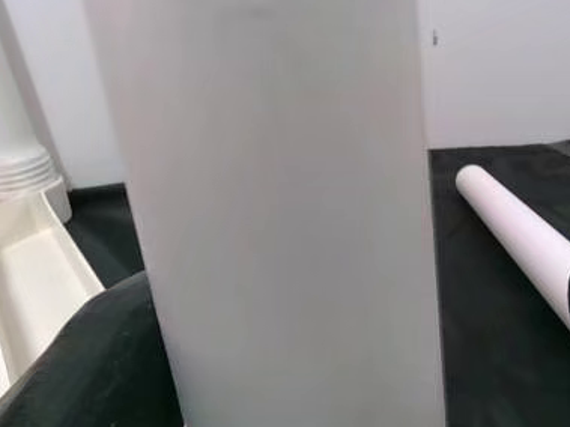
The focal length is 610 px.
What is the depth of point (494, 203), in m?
0.404
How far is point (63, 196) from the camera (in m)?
0.531
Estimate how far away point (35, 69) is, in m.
0.505
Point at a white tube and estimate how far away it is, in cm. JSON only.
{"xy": [537, 247], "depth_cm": 32.9}
